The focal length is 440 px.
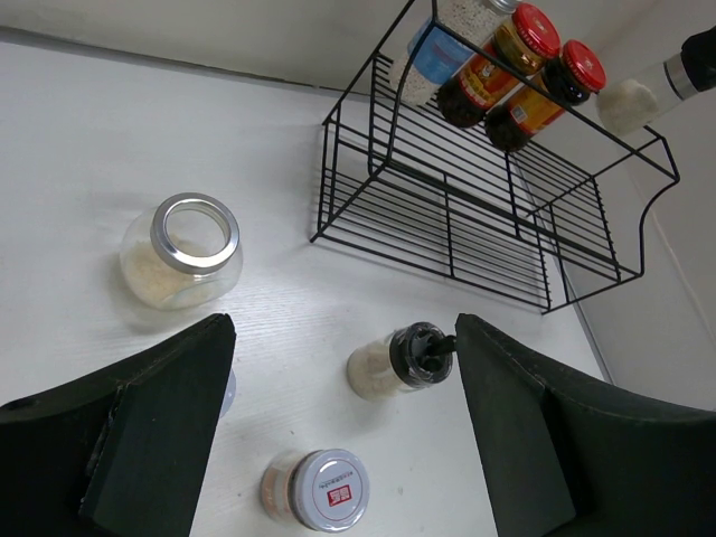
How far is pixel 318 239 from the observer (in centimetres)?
53.9

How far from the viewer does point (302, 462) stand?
0.354 metres

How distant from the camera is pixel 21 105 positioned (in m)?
0.414

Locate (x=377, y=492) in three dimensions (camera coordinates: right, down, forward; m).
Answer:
(0.017, 0.229, 0.458)

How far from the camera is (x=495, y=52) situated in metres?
0.458

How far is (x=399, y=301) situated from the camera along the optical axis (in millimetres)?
571

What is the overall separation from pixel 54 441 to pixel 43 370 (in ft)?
1.191

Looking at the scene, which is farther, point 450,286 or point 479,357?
point 450,286

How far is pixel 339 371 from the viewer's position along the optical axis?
0.488 m

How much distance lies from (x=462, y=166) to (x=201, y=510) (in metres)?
0.632

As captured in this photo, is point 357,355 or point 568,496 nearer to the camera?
point 568,496

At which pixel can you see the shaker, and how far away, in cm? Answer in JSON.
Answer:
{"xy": [397, 360], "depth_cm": 41.9}

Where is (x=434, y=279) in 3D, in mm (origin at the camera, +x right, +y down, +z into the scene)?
(104, 6, 620)

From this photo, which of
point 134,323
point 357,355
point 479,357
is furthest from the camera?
point 357,355

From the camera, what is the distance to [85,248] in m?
0.398

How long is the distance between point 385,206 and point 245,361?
300mm

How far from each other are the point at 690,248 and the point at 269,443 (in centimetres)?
72.3

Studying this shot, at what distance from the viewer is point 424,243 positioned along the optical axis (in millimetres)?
636
